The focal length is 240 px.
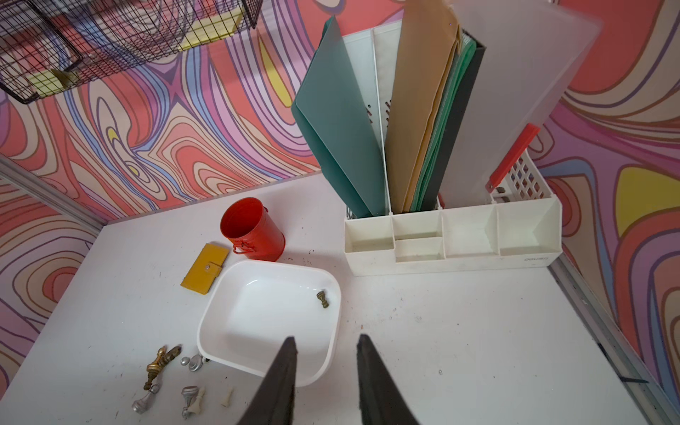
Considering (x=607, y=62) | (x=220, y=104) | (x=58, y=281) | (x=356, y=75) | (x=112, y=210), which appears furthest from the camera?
(x=112, y=210)

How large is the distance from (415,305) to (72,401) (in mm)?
690

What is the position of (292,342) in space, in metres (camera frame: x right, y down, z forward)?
(-0.014, 0.047, 0.092)

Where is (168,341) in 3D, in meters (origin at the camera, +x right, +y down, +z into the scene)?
(-0.329, 0.250, 0.491)

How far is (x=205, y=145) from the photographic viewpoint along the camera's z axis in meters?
0.63

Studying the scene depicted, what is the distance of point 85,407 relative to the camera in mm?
455

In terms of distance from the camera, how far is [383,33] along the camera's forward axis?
1.430ft

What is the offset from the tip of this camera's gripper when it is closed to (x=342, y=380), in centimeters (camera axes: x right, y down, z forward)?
(2.2, 20.0, 28.2)

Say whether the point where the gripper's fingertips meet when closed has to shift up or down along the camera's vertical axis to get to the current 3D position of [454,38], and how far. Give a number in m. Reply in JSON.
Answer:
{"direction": "up", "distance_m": 0.206}

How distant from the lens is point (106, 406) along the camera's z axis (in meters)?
0.45

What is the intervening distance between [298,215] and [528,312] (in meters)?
0.47

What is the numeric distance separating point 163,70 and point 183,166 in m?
0.24

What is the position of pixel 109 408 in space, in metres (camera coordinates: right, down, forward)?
(-0.409, 0.343, 0.444)

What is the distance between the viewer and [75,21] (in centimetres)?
40.9

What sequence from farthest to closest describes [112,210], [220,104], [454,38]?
[112,210] > [220,104] > [454,38]

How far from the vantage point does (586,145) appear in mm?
362

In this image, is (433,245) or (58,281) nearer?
(433,245)

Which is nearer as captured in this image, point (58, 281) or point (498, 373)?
point (498, 373)

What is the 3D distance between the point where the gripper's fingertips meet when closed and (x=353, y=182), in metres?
0.32

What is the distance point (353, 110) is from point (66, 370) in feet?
2.59

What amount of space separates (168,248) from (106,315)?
18.7cm

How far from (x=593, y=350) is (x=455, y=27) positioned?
1.408 ft

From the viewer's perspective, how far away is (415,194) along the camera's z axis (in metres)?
0.39

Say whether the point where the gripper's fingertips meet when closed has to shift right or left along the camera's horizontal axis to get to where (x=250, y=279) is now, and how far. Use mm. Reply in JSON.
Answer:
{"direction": "left", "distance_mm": 169}

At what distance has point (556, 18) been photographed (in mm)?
247

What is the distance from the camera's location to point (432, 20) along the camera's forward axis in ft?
0.91

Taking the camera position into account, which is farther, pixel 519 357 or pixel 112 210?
pixel 112 210
